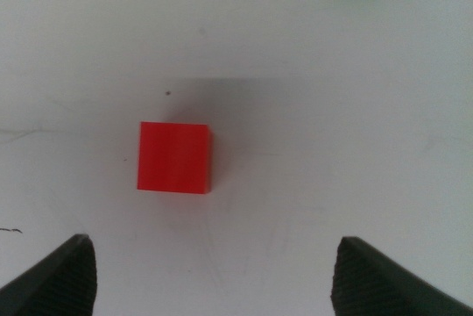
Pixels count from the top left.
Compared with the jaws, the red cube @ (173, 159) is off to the left.
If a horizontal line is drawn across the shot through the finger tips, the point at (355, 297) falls below it.
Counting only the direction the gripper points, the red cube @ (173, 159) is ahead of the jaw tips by 17 cm.
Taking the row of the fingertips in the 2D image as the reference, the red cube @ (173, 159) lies above it.
